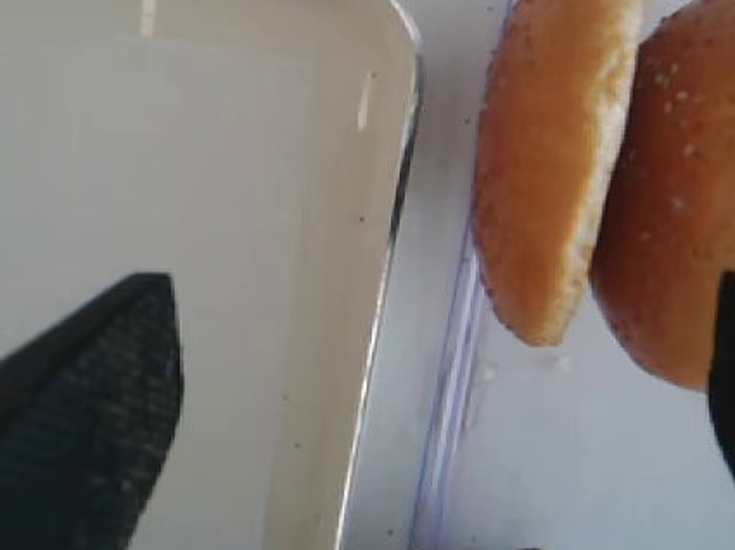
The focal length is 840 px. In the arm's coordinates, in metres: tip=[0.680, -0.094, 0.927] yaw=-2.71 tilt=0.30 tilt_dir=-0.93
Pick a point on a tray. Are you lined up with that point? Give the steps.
Tray: pixel (151, 113)
Going straight down, the gripper lands at: (461, 241)
Offset right in the picture ≈ -0.095 m
Offset up in the picture ≈ 0.025 m
Picture right, in the arm's axes = (cos(yaw), sin(yaw)) = (cos(-2.71), sin(-2.71)) = (-0.908, -0.418)
Picture up, in the arm's axes = (-sin(yaw), cos(yaw)) = (0.418, -0.908)
Move = offset right × picture right + offset up × picture up = -0.095 × (-0.908, -0.418) + 0.025 × (0.418, -0.908) = (0.097, 0.017) m
Target = tip + move = (0.680, -0.094) + (0.097, 0.017) = (0.777, -0.077) m
Length of the move = √(0.097² + 0.017²) = 0.098 m
Lined up (within 0.02 m)? 0.098 ≥ 0.02, so no
